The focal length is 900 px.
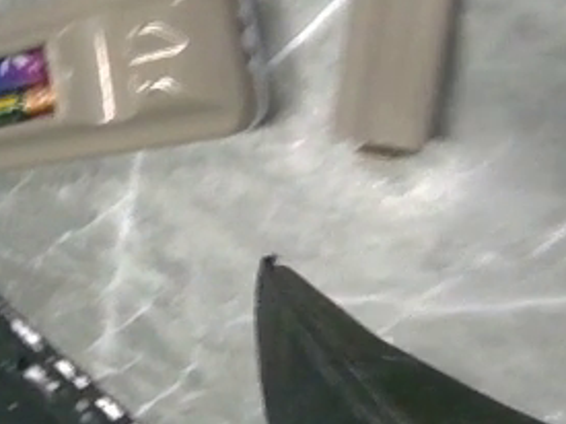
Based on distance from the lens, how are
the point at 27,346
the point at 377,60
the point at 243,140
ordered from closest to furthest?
the point at 377,60 < the point at 243,140 < the point at 27,346

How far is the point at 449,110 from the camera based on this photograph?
22.5 centimetres

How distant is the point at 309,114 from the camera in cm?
24.1

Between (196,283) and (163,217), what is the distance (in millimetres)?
22

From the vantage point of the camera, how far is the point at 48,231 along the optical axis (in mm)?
293

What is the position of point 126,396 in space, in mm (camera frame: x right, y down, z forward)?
(-52, 60, 291)

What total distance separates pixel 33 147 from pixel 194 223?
0.177 feet

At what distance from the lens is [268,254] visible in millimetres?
256

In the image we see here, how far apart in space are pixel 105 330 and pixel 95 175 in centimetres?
5.1

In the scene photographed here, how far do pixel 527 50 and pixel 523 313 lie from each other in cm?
6.2

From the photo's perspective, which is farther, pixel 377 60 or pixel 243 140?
pixel 243 140

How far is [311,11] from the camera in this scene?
9.24 inches

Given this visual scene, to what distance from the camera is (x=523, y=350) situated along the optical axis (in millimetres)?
230

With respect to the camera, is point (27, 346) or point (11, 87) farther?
point (27, 346)

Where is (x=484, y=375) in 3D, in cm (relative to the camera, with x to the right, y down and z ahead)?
(4.8, 4.0, 23.5)

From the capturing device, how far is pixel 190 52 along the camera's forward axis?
22.9 centimetres

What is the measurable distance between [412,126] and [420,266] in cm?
3.6

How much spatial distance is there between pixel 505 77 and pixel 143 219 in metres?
0.114

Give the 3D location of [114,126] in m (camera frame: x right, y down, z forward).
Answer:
(-0.048, -0.024, 0.246)

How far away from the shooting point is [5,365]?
314mm

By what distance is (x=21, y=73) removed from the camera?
0.847ft

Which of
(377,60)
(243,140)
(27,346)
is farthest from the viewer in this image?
(27,346)
